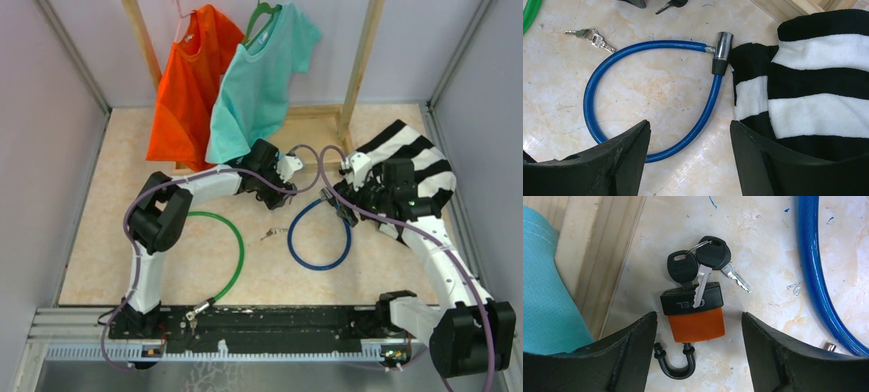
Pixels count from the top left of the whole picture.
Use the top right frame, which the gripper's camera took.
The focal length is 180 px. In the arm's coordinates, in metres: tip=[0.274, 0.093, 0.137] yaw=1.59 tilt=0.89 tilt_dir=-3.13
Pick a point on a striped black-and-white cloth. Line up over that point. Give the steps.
Striped black-and-white cloth: at (817, 81)
Where the gripper would land: (691, 114)
Offset right in the image ≈ 0.172 m
Offset up in the image ≈ 0.049 m
Image right, in the arm's axes = (cos(yaw), sin(yaw)) = (cos(1.59), sin(1.59)) = (-0.019, 1.000)
Image up, in the arm's axes = (-sin(yaw), cos(yaw)) = (-1.000, -0.019)
Move = offset right × image right + offset up × image up = 0.172 × (-0.019, 1.000) + 0.049 × (-1.000, -0.019) = (-0.052, 0.171) m
Target = tip + move = (0.274, 0.093) + (-0.052, 0.171) = (0.222, 0.264) m
Length of the move = √((-0.052)² + 0.171²) = 0.179 m
Lined up before moving (within 0.02 m)? 0.179 ≥ 0.02, so no
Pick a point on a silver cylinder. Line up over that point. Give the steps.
Silver cylinder: at (723, 46)
Where the gripper would land: (691, 114)
Offset right in the image ≈ 0.044 m
Offset up in the image ≈ 0.098 m
Image right, in the arm's axes = (cos(yaw), sin(yaw)) = (cos(1.59), sin(1.59)) = (-0.019, 1.000)
Image up, in the arm's axes = (-sin(yaw), cos(yaw)) = (-1.000, -0.019)
Move = offset right × image right + offset up × image up = 0.044 × (-0.019, 1.000) + 0.098 × (-1.000, -0.019) = (-0.099, 0.042) m
Target = tip + move = (0.274, 0.093) + (-0.099, 0.042) = (0.175, 0.135) m
Length of the move = √((-0.099)² + 0.042²) = 0.108 m
Lined up before moving (within 0.02 m)? 0.108 ≥ 0.02, so no
